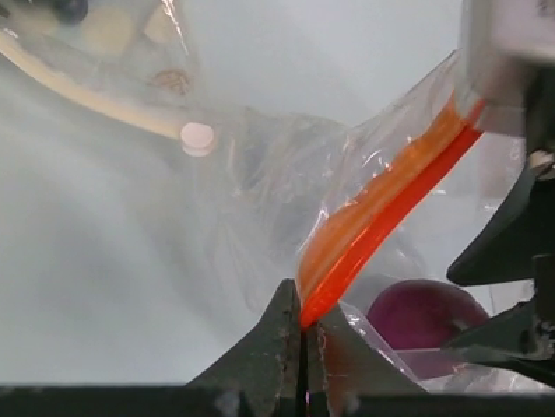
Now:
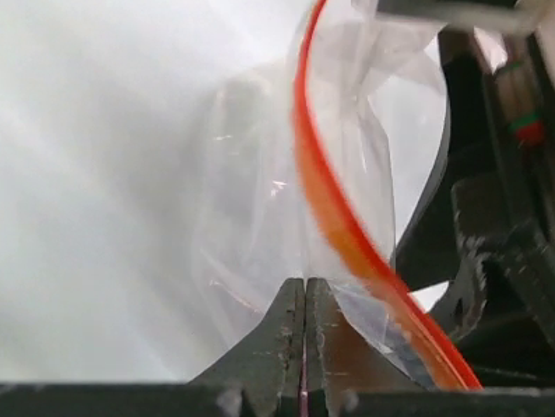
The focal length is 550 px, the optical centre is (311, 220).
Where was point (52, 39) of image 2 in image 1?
[319, 65]
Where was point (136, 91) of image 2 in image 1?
[373, 112]
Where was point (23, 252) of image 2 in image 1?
[281, 226]
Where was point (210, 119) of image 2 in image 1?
hidden
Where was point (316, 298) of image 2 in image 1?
on the gripper
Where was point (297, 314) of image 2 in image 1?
on the gripper
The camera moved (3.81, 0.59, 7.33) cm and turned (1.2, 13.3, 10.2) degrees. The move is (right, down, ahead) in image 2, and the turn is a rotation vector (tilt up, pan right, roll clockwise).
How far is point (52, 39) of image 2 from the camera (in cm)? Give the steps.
Same point in image 1: (319, 65)
Lens distortion: small
Corrected for the turn = (319, 65) rotated by (-1.2, -13.3, -10.2) degrees = (163, 86)
Parallax in x = 163 - 52 = 111 px
Pixels from centre = 163 - 311 = -148 px
Depth = (focal length * move right - pixels from centre * move ahead) / parallax = (550 * 3.81 - (-148) * 7.33) / 111 = (2095.5 - (-1084.84)) / 111 = 3180.34 / 111 = 28.7 cm
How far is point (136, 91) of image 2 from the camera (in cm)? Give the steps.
Same point in image 1: (373, 112)
Lens distortion: small
Corrected for the turn = (373, 112) rotated by (-1.2, -13.3, -10.2) degrees = (226, 126)
Parallax in x = 226 - 136 = 90 px
Pixels from centre = 226 - 311 = -85 px
Depth = (focal length * move right - pixels from centre * move ahead) / parallax = (550 * 3.81 - (-85) * 7.33) / 90 = (2095.5 - (-623.05)) / 90 = 2718.55 / 90 = 30.2 cm
